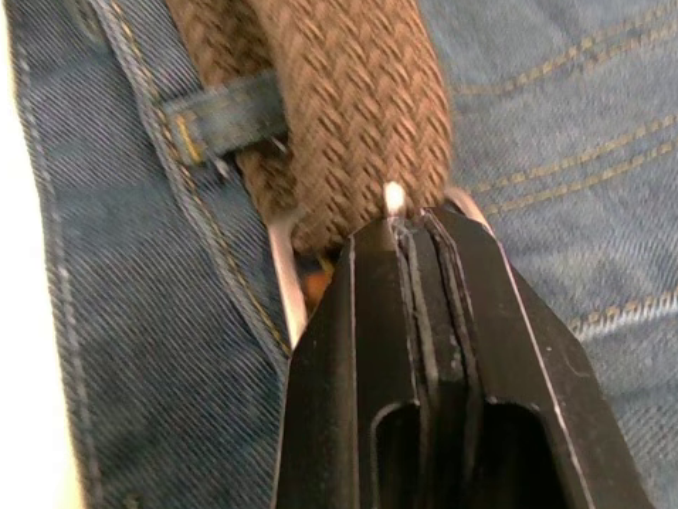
Of the pair the spot at (44, 302) and the braided belt @ (315, 67), the one farther out is the spot at (44, 302).
The spot at (555, 37) has a depth from the camera of 5 inches.
Out of the spot at (624, 54) and the spot at (187, 458), the one further from the camera is the spot at (624, 54).
Seen from the camera, the silver buckle @ (288, 280) lies at a depth of 4 inches.
The camera is separated from the spot at (46, 366) by 4 inches.
Seen from the camera, the spot at (505, 153) lies at a depth of 5 inches.
The spot at (595, 133) has a depth from the camera of 5 inches.
